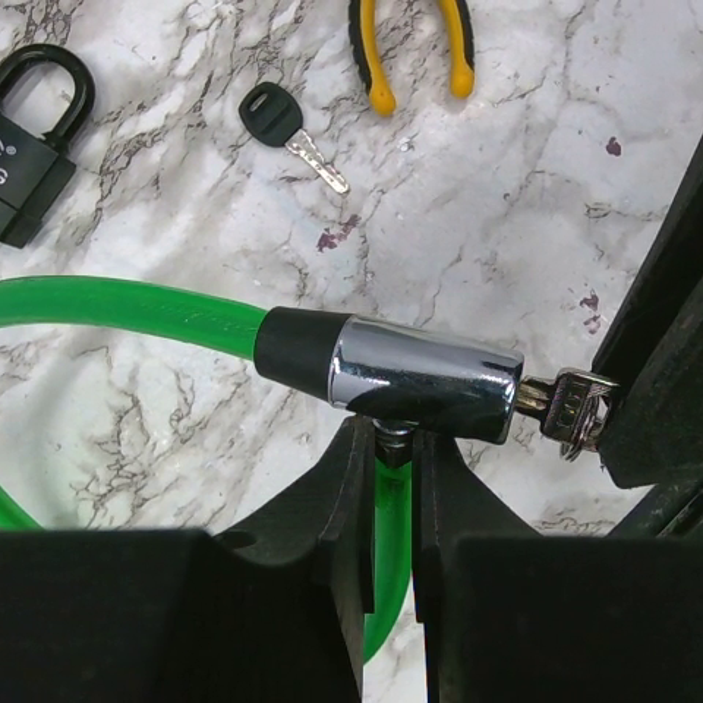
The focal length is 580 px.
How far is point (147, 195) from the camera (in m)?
0.274
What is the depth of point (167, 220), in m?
0.276
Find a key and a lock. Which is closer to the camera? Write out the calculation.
Key: pixel (270, 113), depth ~ 27.2 cm
Lock: pixel (9, 175), depth ~ 24.6 cm
Compare the depths: 24.6 < 27.2
Closer to the camera: lock
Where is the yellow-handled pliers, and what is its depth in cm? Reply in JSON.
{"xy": [365, 57], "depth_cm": 26.4}
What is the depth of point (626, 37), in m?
0.286
